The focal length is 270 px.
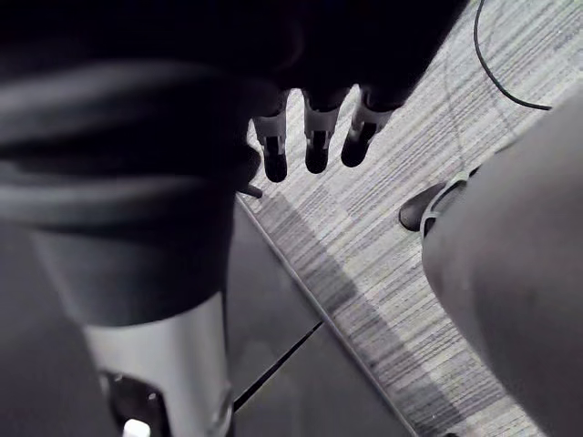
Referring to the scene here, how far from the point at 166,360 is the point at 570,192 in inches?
5.58

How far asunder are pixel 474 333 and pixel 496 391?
0.573 meters

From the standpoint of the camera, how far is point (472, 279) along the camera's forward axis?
106 mm

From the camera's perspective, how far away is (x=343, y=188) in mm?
622

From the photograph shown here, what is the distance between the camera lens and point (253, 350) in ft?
0.677

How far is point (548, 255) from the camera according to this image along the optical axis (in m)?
0.096

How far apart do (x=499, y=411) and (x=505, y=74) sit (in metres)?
0.623

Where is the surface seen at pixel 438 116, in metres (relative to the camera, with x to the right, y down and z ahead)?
(0.313, -0.225, 0.547)

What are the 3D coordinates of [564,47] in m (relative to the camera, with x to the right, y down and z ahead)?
(0.501, -0.321, 0.463)

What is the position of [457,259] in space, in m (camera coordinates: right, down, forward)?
(0.097, 0.017, 0.151)

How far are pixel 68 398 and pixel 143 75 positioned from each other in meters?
0.145

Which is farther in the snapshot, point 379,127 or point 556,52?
point 556,52

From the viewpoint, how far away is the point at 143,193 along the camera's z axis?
0.149ft

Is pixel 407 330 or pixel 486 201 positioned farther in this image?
pixel 407 330

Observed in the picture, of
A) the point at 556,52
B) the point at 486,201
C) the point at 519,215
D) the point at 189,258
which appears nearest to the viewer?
the point at 189,258

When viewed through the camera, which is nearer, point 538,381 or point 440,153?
point 538,381

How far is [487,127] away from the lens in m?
0.513

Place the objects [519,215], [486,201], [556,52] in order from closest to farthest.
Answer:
[519,215], [486,201], [556,52]

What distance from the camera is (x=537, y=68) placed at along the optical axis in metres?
0.481

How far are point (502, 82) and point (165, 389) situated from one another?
69.5 centimetres

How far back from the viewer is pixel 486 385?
0.502 m

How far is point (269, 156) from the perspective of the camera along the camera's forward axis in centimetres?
15.8
